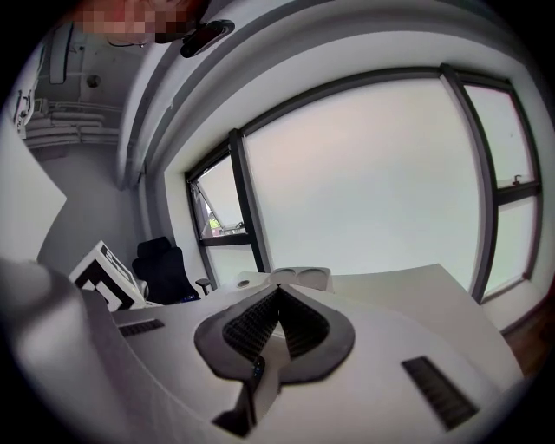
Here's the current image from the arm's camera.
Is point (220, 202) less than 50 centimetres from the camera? Nope
